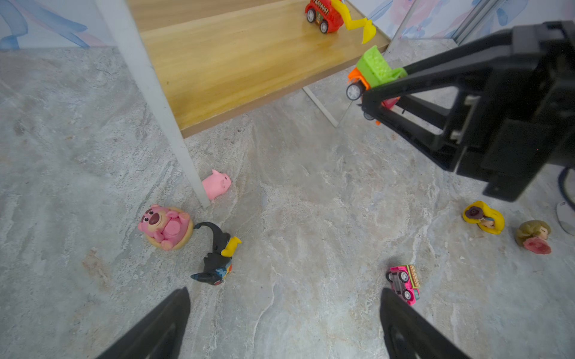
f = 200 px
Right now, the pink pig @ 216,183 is 229 mm from the gripper tips.
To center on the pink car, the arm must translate right.
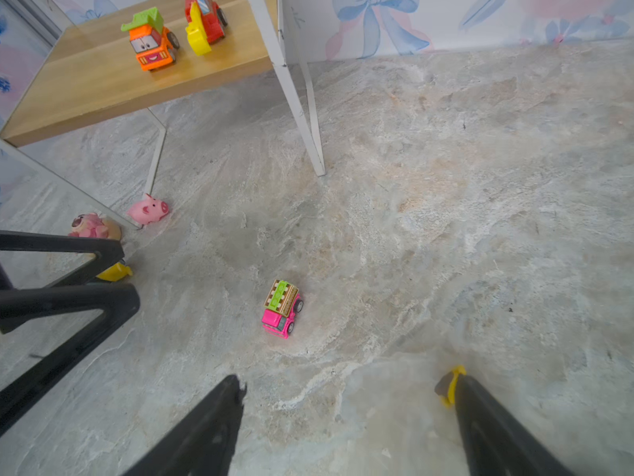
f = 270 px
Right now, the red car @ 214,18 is 310 mm from the gripper tips.
